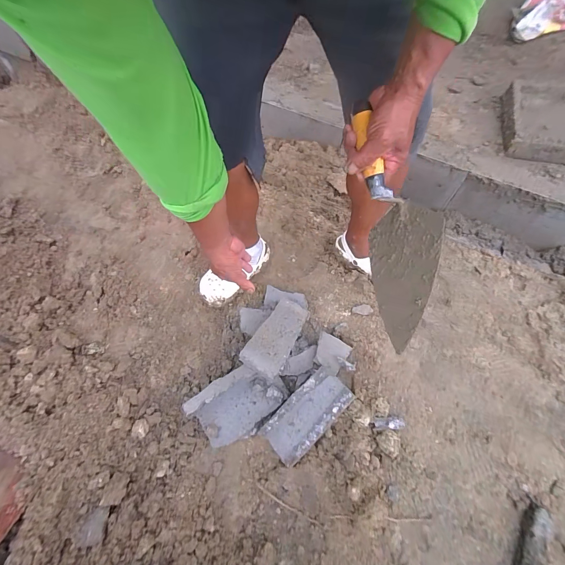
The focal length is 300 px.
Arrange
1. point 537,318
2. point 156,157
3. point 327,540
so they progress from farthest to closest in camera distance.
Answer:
point 537,318 > point 327,540 > point 156,157

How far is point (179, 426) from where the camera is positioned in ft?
2.40

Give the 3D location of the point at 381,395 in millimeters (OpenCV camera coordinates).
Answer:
(228, 259, 682)

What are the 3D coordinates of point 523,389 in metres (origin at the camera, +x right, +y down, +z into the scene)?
(0.571, 0.253, 0.705)

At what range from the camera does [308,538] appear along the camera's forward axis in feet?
1.98

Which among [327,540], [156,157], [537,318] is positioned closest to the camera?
[156,157]

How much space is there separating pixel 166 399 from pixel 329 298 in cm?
50.0

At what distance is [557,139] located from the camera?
47.71 inches

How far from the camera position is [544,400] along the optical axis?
0.70 meters

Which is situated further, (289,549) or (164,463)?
(164,463)

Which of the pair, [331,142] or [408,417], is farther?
[331,142]

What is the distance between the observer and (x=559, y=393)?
718mm

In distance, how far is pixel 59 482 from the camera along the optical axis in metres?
0.61

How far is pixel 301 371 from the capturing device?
74.2 cm

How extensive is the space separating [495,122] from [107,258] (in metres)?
1.75

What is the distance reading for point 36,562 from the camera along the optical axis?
21.39 inches

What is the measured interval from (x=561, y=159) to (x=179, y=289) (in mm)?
1545

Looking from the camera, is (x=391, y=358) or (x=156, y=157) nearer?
(x=156, y=157)

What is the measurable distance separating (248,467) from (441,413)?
45.0 cm

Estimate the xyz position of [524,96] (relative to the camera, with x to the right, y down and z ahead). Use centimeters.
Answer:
(111.3, -85.6, 137.0)

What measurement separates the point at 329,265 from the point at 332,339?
0.23 metres

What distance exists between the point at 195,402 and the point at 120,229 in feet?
2.45

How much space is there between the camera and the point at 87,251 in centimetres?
102.4
